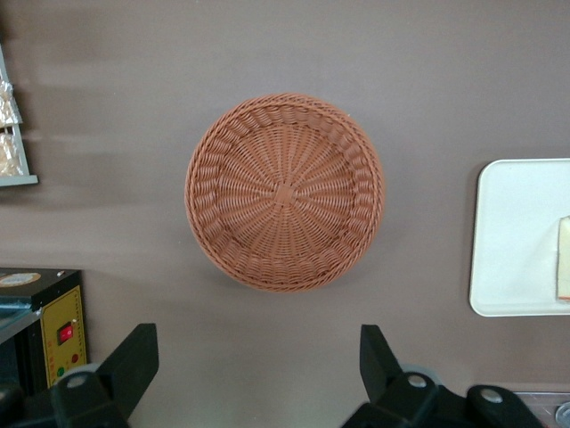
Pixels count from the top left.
The side of the gripper that the basket @ (285,191) is on is the right.
The basket @ (285,191) lies ahead of the gripper tips, along the gripper axis, by thirty-nine centimetres.
